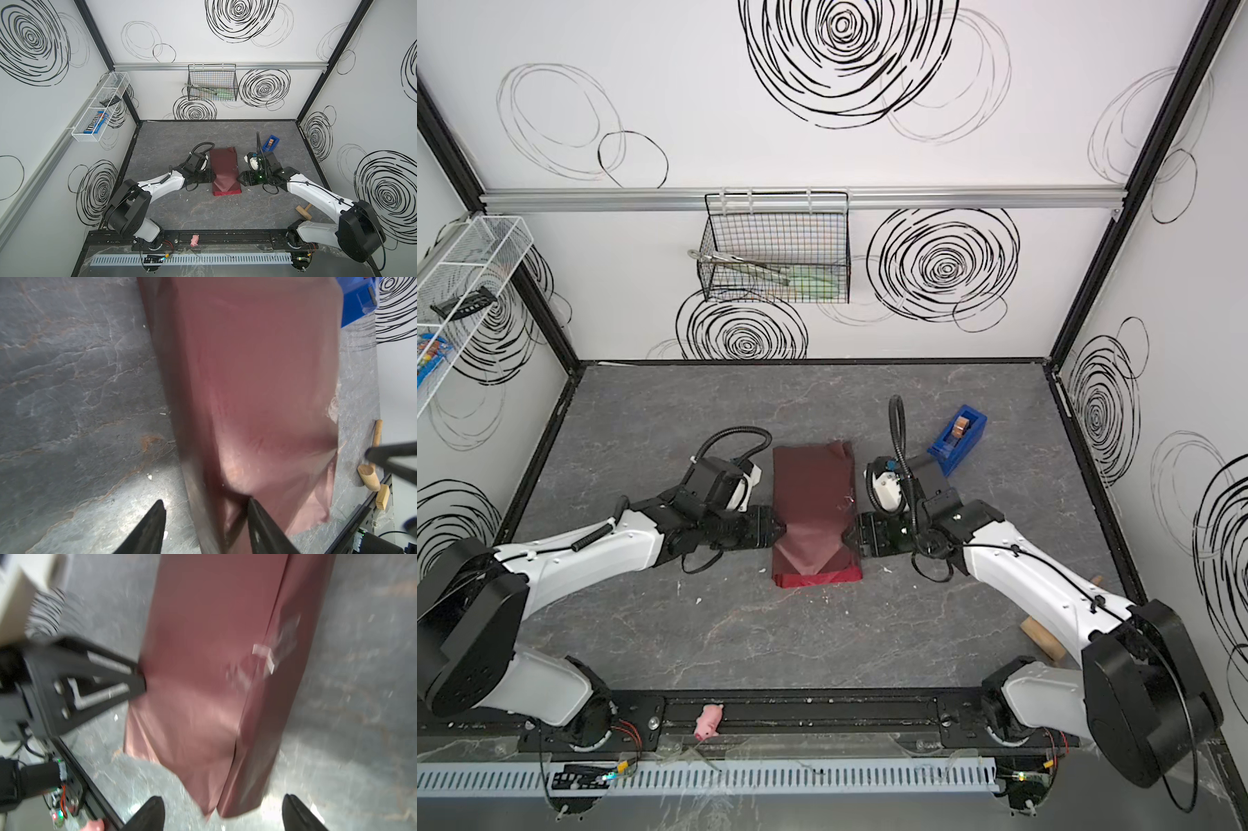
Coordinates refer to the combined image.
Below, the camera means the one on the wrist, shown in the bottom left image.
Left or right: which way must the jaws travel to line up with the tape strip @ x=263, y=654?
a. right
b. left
a. right
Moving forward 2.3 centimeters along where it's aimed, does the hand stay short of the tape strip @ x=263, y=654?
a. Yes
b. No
a. Yes
